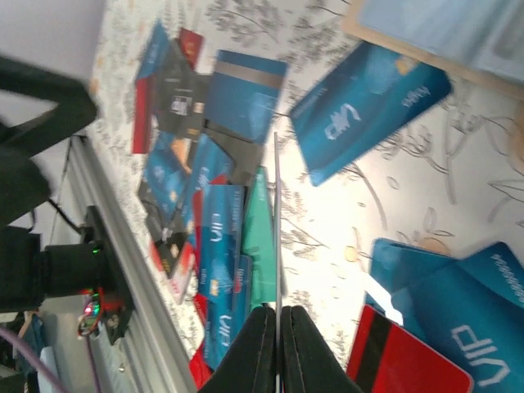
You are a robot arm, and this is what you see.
To bring the red-circled card seen at (394, 366) to the horizontal middle of the image, push it to the left.
Toward the blue card seen at (382, 88), the red-circled card seen at (394, 366) must move in the image in this vertical direction: up.
To sit at the horizontal centre of the frame, the blue card seen at (382, 88) should move left.
